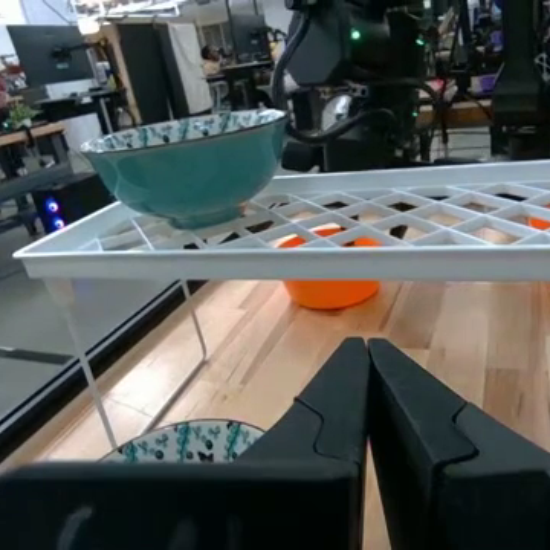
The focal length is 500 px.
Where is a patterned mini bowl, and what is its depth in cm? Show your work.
Pixel: (187, 167)
Endpoints: (108, 188), (279, 156)
Apparent size = sqrt((279 - 108)^2 + (188 - 156)^2) = 174 px
Real size ≈ 9.8 cm
Depth = focal length * real size / apparent size = 500 * 9.8 / 174 = 28.2 cm
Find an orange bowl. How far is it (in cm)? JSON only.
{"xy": [318, 295], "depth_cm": 46.0}
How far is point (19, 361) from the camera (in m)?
2.056
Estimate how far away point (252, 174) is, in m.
0.287
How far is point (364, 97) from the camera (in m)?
0.422
